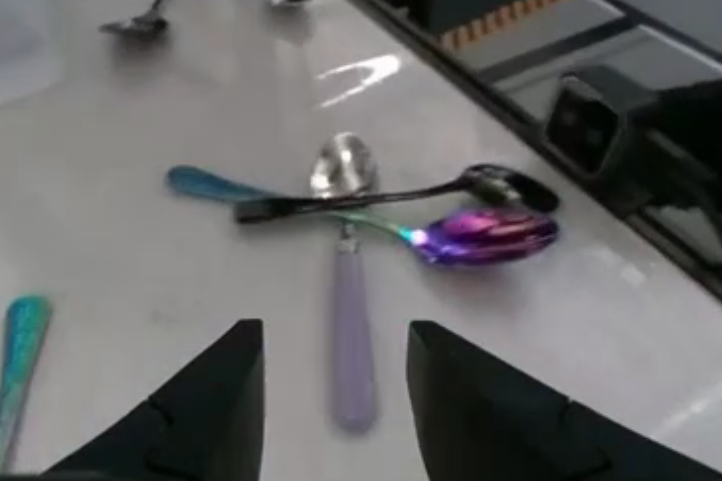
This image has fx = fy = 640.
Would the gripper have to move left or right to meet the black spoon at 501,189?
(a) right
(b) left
a
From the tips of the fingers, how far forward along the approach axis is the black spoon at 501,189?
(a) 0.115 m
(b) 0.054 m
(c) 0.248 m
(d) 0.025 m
c
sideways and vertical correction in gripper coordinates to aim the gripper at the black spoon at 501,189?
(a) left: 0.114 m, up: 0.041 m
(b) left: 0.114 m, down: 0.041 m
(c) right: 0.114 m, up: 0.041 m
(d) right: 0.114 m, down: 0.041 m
d
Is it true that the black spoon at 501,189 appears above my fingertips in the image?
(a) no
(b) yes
b
